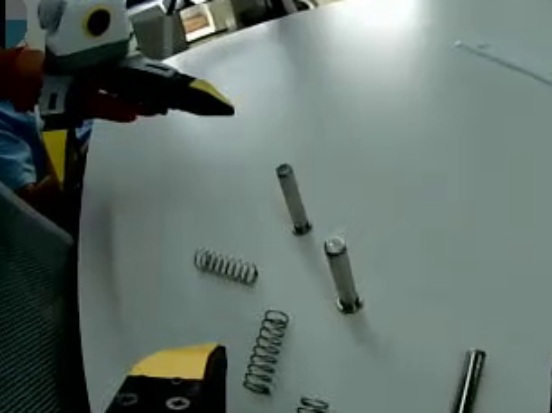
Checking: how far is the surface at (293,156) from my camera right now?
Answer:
371 mm
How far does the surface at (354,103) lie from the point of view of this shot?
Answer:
422 mm
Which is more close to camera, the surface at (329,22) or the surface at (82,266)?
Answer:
The surface at (82,266)
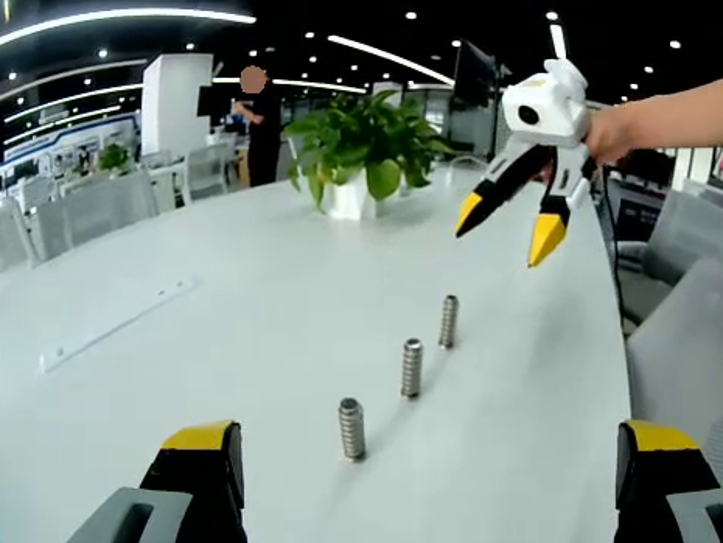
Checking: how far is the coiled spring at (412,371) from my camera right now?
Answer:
254 mm
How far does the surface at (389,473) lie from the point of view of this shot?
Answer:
198 mm
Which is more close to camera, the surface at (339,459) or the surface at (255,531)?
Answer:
The surface at (255,531)
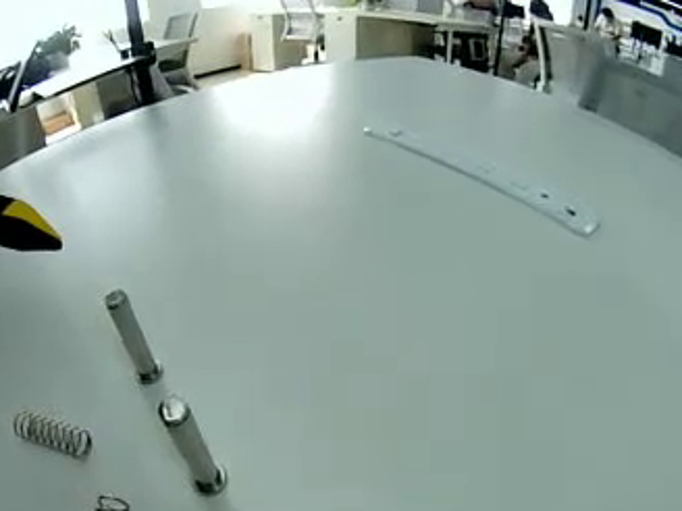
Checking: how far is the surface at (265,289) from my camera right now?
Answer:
287 mm
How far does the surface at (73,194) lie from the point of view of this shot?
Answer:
440 mm
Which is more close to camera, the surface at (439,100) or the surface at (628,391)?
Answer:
The surface at (628,391)
